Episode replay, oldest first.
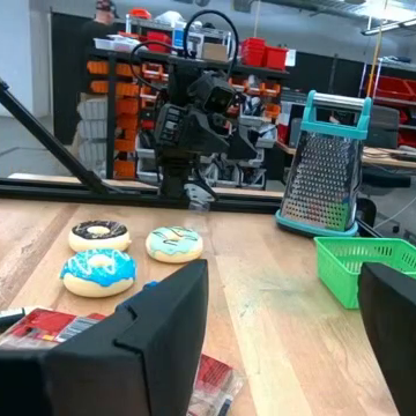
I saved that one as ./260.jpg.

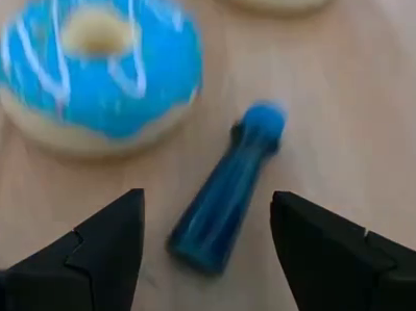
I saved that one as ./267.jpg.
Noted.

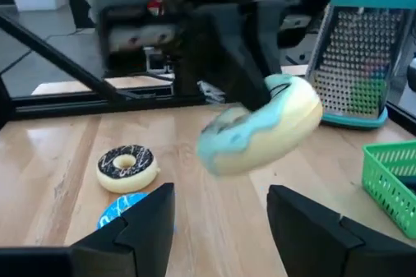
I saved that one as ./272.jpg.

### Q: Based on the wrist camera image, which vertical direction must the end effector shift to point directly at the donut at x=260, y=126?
up

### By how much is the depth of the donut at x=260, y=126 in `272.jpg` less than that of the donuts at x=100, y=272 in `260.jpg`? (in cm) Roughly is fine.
27

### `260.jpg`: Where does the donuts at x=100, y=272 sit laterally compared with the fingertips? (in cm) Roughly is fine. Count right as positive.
-18

